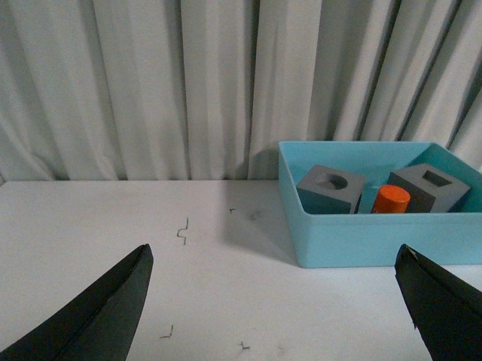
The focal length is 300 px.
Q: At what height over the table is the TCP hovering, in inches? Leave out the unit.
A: 10.5
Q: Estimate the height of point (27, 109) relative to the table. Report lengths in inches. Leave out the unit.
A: 6.2
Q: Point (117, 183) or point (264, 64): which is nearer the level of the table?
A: point (117, 183)
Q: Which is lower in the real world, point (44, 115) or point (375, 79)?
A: point (44, 115)
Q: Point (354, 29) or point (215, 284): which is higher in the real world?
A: point (354, 29)
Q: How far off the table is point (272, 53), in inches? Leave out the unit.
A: 10.1
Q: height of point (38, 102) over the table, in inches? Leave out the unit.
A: 6.8
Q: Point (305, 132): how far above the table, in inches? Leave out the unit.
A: 4.3
